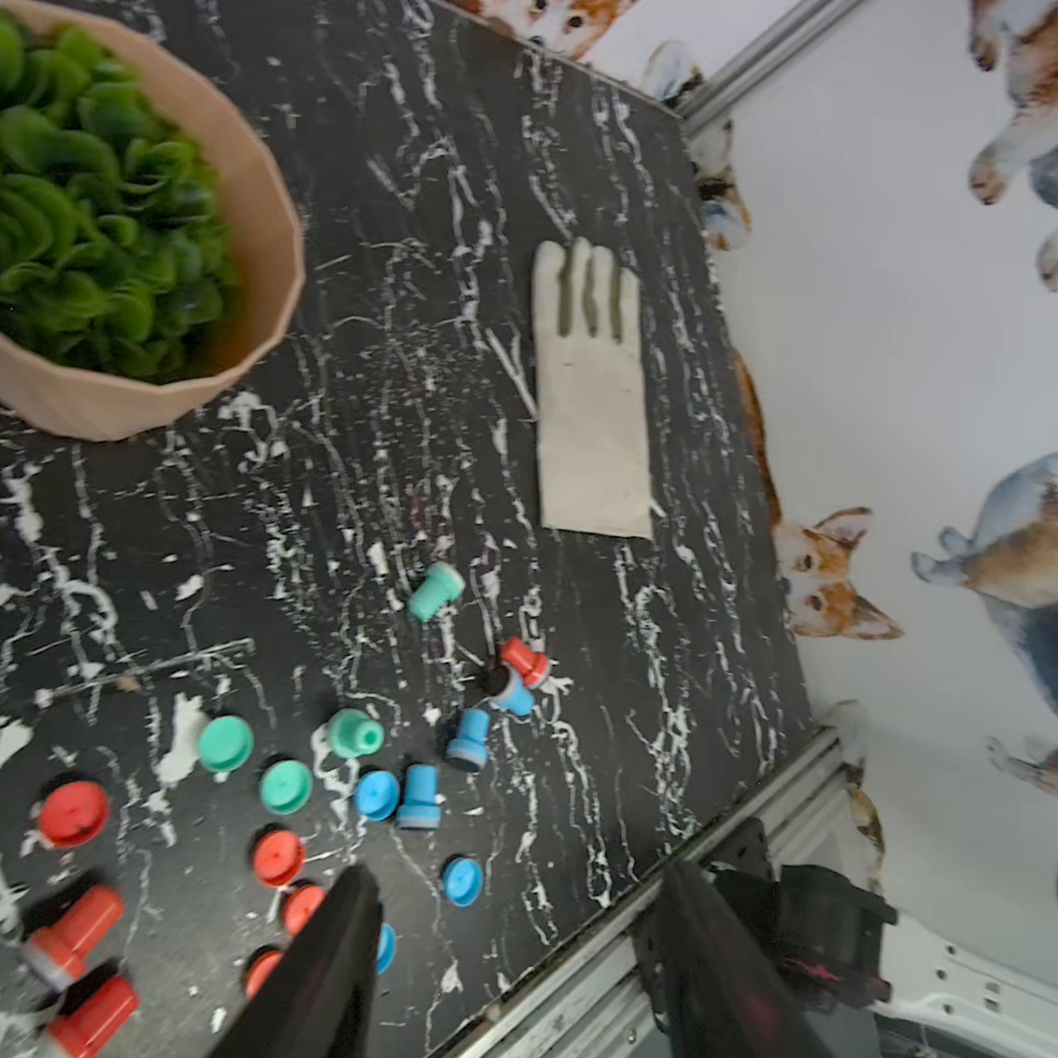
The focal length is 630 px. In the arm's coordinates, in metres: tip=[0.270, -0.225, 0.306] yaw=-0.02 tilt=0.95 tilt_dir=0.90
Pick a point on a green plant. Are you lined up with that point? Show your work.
Green plant: pixel (64, 222)
Where the gripper would land, going straight down: (146, 765)
Gap right in the picture ≈ -0.067 m
Gap up in the picture ≈ 0.174 m
Picture right, in the arm's axes = (cos(yaw), sin(yaw)) = (cos(-0.02), sin(-0.02)) = (1.000, -0.020)
Picture up, in the arm's axes = (-sin(yaw), cos(yaw)) = (0.020, 1.000)
Move = gap right × picture right + gap up × picture up = -0.067 × (1.000, -0.020) + 0.174 × (0.020, 1.000) = (-0.064, 0.175) m
New position = tip + move = (0.270, -0.225) + (-0.064, 0.175) = (0.206, -0.050) m
Distance to move = √((-0.064)² + 0.175²) = 0.186 m
Lined up (within 0.02 m)? 0.186 ≥ 0.02, so no
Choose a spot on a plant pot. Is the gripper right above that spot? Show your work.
Plant pot: pixel (71, 401)
Where the gripper would land, going straight down: (146, 765)
Gap right in the picture ≈ -0.057 m
Gap up in the picture ≈ 0.129 m
Picture right, in the arm's axes = (cos(yaw), sin(yaw)) = (cos(-0.02), sin(-0.02)) = (1.000, -0.020)
Picture up, in the arm's axes = (-sin(yaw), cos(yaw)) = (0.020, 1.000)
Move = gap right × picture right + gap up × picture up = -0.057 × (1.000, -0.020) + 0.129 × (0.020, 1.000) = (-0.054, 0.130) m
New position = tip + move = (0.270, -0.225) + (-0.054, 0.130) = (0.216, -0.095) m
Distance to move = √((-0.054)² + 0.130²) = 0.141 m
Lined up (within 0.02 m)? 0.141 ≥ 0.02, so no
